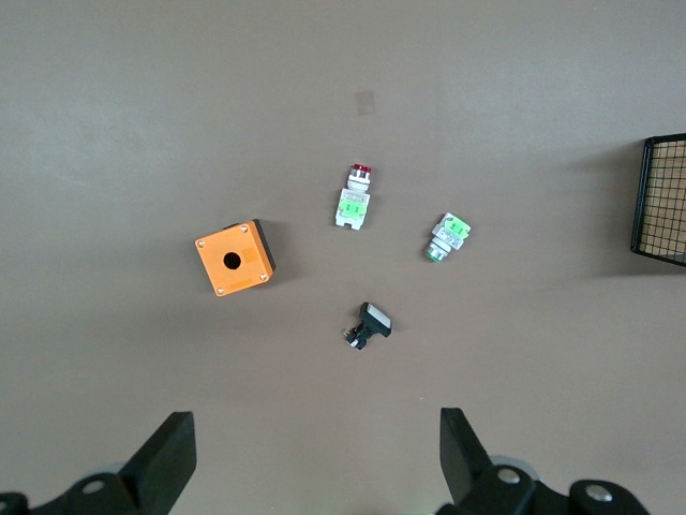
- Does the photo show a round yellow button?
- No
